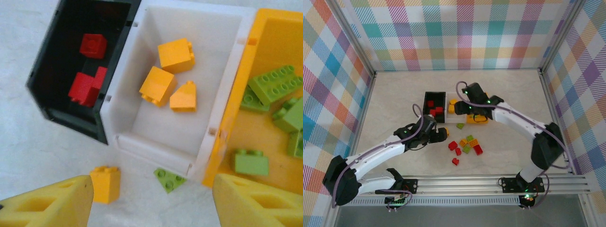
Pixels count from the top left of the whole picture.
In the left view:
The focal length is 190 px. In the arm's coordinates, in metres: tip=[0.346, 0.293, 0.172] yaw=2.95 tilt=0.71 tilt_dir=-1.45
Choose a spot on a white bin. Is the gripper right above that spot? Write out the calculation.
White bin: pixel (156, 147)
Where the gripper would land: (179, 167)
Gap right in the picture: about -0.026 m
Gap up in the picture: about 0.023 m
Picture right, in the arm's axes = (cos(yaw), sin(yaw)) = (cos(2.95), sin(2.95)) = (-0.982, 0.190)
Picture up, in the arm's axes = (-sin(yaw), cos(yaw)) = (-0.190, -0.982)
Move = gap right * picture right + gap up * picture up = -0.026 * (-0.982, 0.190) + 0.023 * (-0.190, -0.982) = (0.021, -0.028) m
Target = tip + move = (0.346, 0.293) + (0.021, -0.028) = (0.367, 0.265) m
Distance to move = sqrt(0.021^2 + (-0.028)^2) = 0.035 m
Lined up (within 0.02 m)? 0.035 >= 0.02, so no
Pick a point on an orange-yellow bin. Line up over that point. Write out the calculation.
Orange-yellow bin: pixel (274, 47)
Where the gripper would land: (179, 167)
Gap right in the picture: about 0.107 m
Gap up in the picture: about 0.124 m
Picture right, in the arm's axes = (cos(yaw), sin(yaw)) = (cos(2.95), sin(2.95)) = (-0.982, 0.190)
Picture up, in the arm's axes = (-sin(yaw), cos(yaw)) = (-0.190, -0.982)
Move = gap right * picture right + gap up * picture up = 0.107 * (-0.982, 0.190) + 0.124 * (-0.190, -0.982) = (-0.129, -0.101) m
Target = tip + move = (0.346, 0.293) + (-0.129, -0.101) = (0.217, 0.192) m
Distance to move = sqrt((-0.129)^2 + (-0.101)^2) = 0.164 m
Lined up already (within 0.02 m)? 0.164 >= 0.02, so no
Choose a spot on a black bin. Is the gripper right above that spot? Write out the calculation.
Black bin: pixel (71, 120)
Where the gripper would land: (179, 167)
Gap right in the picture: about -0.146 m
Gap up in the picture: about 0.060 m
Picture right, in the arm's axes = (cos(yaw), sin(yaw)) = (cos(2.95), sin(2.95)) = (-0.982, 0.190)
Picture up, in the arm's axes = (-sin(yaw), cos(yaw)) = (-0.190, -0.982)
Move = gap right * picture right + gap up * picture up = -0.146 * (-0.982, 0.190) + 0.060 * (-0.190, -0.982) = (0.132, -0.087) m
Target = tip + move = (0.346, 0.293) + (0.132, -0.087) = (0.478, 0.206) m
Distance to move = sqrt(0.132^2 + (-0.087)^2) = 0.158 m
Lined up (within 0.02 m)? 0.158 >= 0.02, so no
